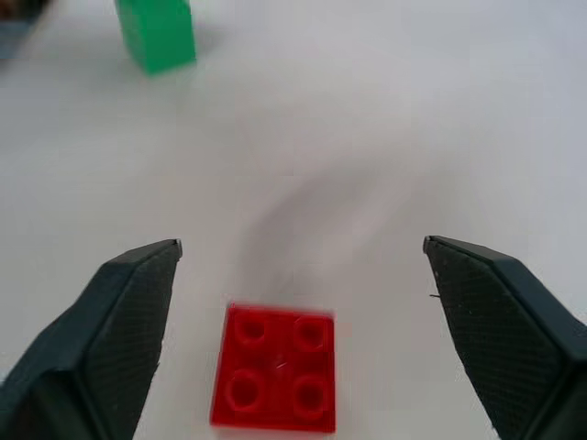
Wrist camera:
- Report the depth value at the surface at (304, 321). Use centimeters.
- 10.8 centimeters or so.
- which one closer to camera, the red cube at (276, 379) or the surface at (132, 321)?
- The surface at (132, 321) is the nearer one.
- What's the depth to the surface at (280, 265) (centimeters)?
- Roughly 15.7 centimeters.
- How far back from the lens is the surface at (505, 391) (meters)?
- 0.069 meters.
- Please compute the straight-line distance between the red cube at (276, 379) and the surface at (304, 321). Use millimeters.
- That's roughly 18 millimeters.
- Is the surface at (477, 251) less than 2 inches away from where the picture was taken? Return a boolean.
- False
